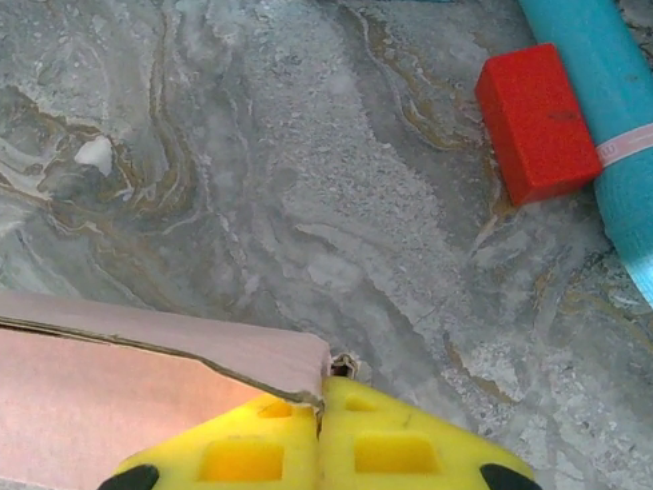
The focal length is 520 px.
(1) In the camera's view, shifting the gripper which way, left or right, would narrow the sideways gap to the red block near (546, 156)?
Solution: right
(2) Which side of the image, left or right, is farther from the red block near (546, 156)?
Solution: left
